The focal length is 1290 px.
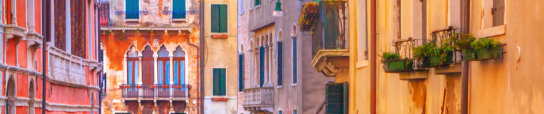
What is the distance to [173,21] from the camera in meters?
51.2

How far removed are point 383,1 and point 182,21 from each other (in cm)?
3546

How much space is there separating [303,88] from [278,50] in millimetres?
3403

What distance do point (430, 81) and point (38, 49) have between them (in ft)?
57.2

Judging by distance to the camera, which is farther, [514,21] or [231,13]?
[231,13]

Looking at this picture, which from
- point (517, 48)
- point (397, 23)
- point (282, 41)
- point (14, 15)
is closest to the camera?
point (517, 48)

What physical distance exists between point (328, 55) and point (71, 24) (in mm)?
17049

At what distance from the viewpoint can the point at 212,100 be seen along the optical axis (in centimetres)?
5109

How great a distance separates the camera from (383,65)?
16047 mm

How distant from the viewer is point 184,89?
5137cm

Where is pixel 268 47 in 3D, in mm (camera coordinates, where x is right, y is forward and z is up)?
(-88, 32687, 233)

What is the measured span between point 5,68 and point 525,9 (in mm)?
15704

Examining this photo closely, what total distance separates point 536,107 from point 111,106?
4130cm

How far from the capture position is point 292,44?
95.7ft

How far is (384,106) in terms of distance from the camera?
16.3 m

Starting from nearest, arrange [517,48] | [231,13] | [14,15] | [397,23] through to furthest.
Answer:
[517,48] → [397,23] → [14,15] → [231,13]

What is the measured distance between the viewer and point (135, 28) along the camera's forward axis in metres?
50.7

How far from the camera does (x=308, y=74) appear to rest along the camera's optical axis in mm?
27918

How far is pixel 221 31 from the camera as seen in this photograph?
51277 millimetres

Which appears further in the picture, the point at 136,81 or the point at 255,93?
the point at 136,81

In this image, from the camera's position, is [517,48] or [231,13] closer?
[517,48]

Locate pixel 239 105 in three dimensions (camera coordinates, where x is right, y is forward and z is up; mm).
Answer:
(-990, 39575, -1471)

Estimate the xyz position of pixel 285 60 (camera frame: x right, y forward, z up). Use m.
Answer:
(0.30, 30.17, -0.09)
